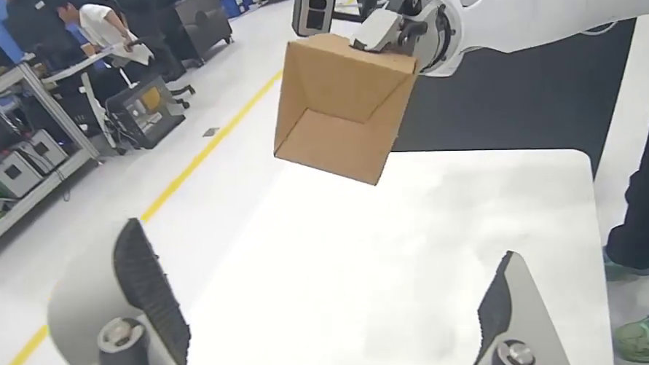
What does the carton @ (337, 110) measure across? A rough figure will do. To grasp the carton @ (337, 110), the gripper must open about 8 cm.
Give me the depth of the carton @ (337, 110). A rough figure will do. The distance from the camera to the carton @ (337, 110) is 23 cm.
